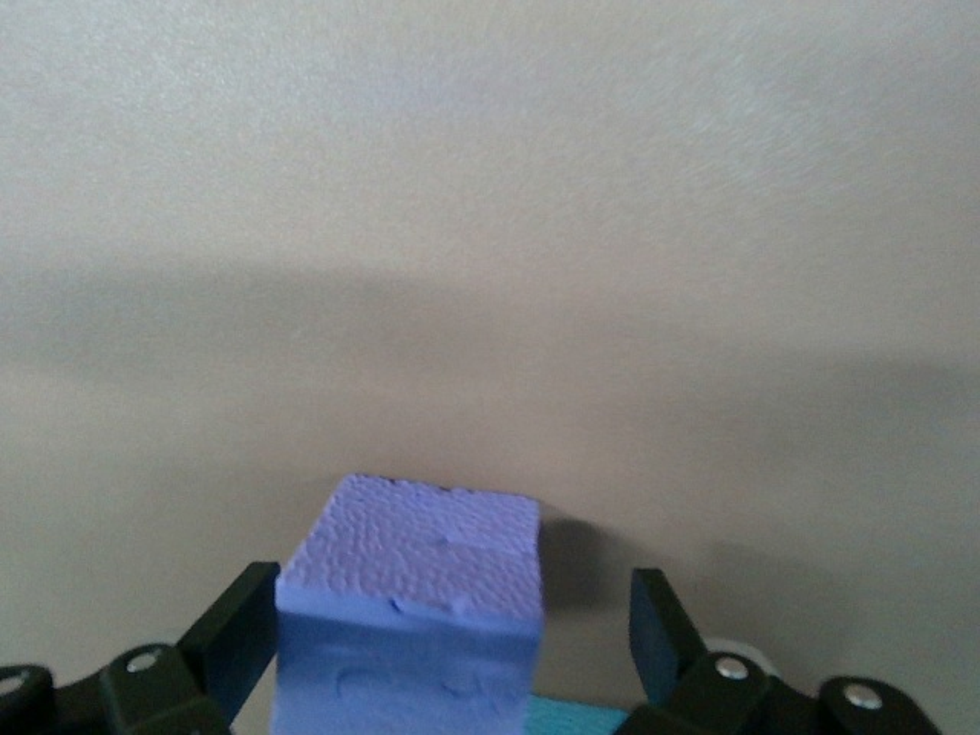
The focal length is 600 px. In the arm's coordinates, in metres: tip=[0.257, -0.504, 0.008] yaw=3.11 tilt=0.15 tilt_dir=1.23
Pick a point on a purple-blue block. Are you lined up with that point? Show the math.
Purple-blue block: pixel (409, 605)
Going straight down, the gripper lands at: (457, 598)
Error right in the picture ≈ -0.004 m
Error up in the picture ≈ 0.026 m
Picture right, in the arm's axes = (cos(yaw), sin(yaw)) = (cos(3.11), sin(3.11)) = (-1.000, 0.032)
Picture up, in the arm's axes = (-sin(yaw), cos(yaw)) = (-0.032, -1.000)
Move = error right * picture right + error up * picture up = -0.004 * (-1.000, 0.032) + 0.026 * (-0.032, -1.000) = (0.003, -0.026) m
New position = tip + move = (0.257, -0.504) + (0.003, -0.026) = (0.260, -0.530) m
Length of the move = sqrt(0.003^2 + (-0.026)^2) = 0.026 m
Lined up (within 0.02 m)? 0.026 >= 0.02, so no
